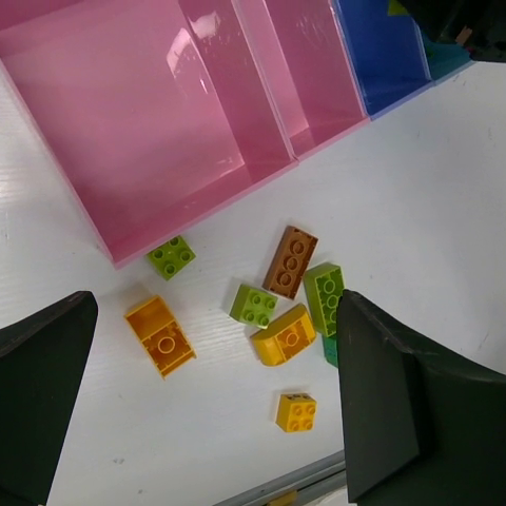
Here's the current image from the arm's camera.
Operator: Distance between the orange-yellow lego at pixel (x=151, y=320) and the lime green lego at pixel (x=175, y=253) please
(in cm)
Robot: about 5.6 centimeters
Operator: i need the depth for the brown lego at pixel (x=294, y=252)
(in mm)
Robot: about 384 millimeters
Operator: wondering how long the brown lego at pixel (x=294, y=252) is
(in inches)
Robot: about 2.5 inches
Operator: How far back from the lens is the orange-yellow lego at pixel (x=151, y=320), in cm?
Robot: about 31.7 centimeters
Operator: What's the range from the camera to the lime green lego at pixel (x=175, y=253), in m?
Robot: about 0.329 meters
